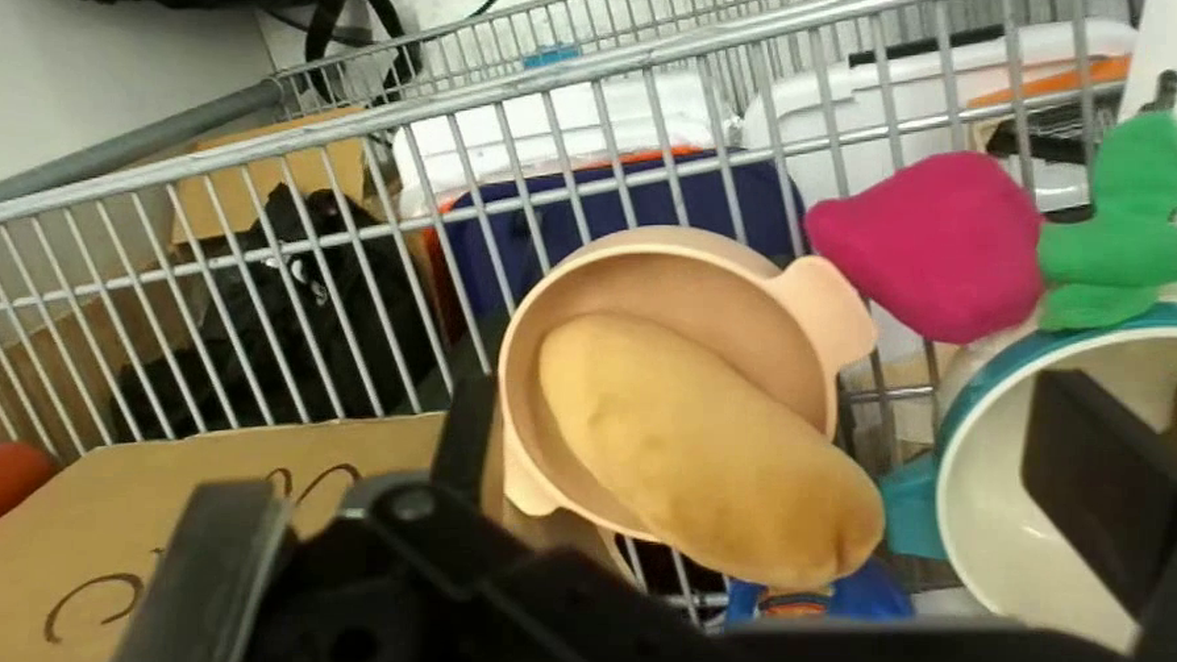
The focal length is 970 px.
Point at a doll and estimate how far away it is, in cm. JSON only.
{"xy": [705, 448], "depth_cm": 31.0}
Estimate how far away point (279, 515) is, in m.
0.112
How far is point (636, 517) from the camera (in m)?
0.360
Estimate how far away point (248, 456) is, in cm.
43.6
